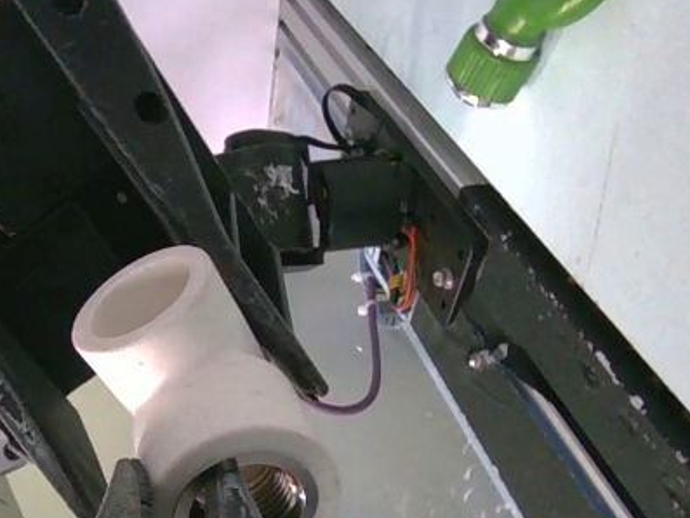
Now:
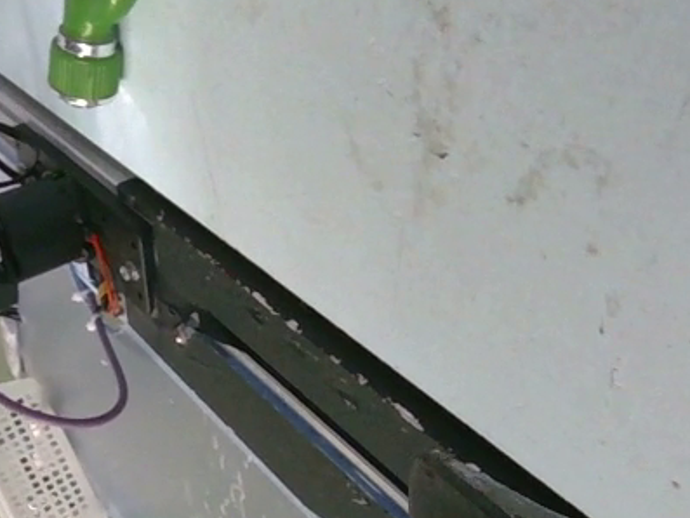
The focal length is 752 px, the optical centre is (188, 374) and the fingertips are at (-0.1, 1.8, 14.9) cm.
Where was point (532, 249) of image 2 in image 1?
out of view
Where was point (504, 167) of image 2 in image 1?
out of view
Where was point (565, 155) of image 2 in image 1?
out of view
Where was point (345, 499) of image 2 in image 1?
out of view
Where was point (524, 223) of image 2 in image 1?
out of view
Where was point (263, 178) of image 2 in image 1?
[675, 243]
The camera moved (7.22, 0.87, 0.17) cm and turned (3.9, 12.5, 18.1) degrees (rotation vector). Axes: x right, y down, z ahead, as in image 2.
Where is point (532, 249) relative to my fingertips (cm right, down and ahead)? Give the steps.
Match in image 1: out of view, so can't triangulate
Depth: about 23.0 cm
Right of the camera = (x - centre x) * depth / focal length = (532 - 188) * 23.0 / 752 = 10.5 cm
Down from the camera = (y - centre y) * depth / focal length = (249 - 374) * 23.0 / 752 = -3.8 cm
From the fingertips = (right, down, depth) - fingertips = (10.5, -3.8, 23.0) - (-0.1, 1.8, 14.9) = (10.6, -5.6, 8.1) cm
Between the fingers? no
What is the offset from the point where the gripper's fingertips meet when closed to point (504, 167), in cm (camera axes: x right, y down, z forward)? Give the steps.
Match in image 1: out of view, so can't triangulate
Depth: about 22.6 cm
Right of the camera = (x - centre x) * depth / focal length = (504 - 188) * 22.6 / 752 = 9.5 cm
Down from the camera = (y - centre y) * depth / focal length = (167 - 374) * 22.6 / 752 = -6.2 cm
From the fingertips = (right, down, depth) - fingertips = (9.5, -6.2, 22.6) - (-0.1, 1.8, 14.9) = (9.6, -8.0, 7.7) cm
Between the fingers? no
